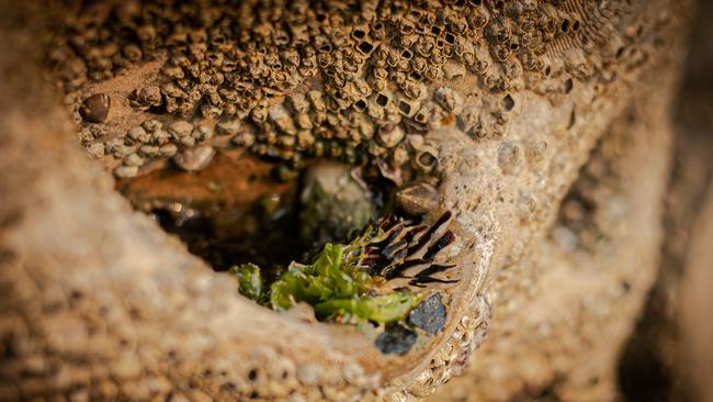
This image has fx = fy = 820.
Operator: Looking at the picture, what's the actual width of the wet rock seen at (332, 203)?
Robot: 1.3 in
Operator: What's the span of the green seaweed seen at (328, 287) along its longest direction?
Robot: 2.7 in
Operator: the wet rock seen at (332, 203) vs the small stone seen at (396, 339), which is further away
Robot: The wet rock
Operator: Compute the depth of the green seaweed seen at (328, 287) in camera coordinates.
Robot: 11.8 in
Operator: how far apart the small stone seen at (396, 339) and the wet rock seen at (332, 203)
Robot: 3.3 in
